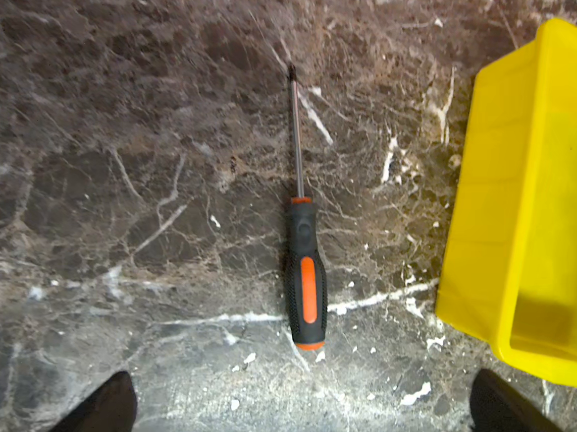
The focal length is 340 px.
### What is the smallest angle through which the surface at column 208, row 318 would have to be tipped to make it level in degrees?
0°

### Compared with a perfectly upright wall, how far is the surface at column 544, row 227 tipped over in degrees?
89°

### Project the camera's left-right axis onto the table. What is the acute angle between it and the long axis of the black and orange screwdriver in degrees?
89°

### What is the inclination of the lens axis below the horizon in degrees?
75°

